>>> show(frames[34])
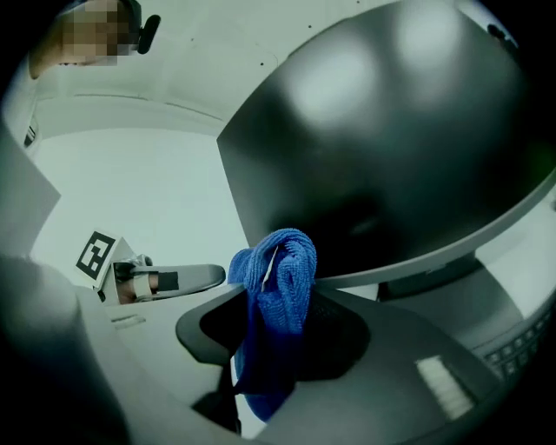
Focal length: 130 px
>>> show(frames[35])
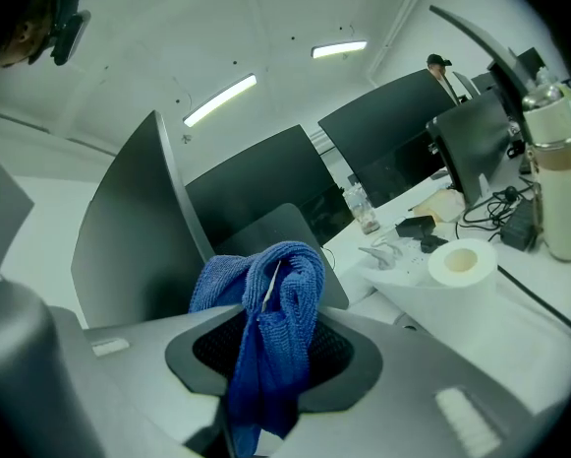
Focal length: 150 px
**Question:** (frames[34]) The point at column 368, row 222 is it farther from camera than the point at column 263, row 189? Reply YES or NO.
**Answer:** NO

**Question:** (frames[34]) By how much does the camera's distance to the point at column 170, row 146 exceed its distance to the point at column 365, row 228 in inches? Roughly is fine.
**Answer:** 38 inches

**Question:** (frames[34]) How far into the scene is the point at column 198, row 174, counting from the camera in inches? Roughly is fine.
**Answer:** 50 inches

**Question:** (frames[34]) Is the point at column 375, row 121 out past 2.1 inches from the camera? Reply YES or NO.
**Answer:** YES

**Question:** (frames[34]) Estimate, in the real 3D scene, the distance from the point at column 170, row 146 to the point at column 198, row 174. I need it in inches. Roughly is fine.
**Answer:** 19 inches

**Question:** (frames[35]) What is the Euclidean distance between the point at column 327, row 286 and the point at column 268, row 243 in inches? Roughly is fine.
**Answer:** 5 inches

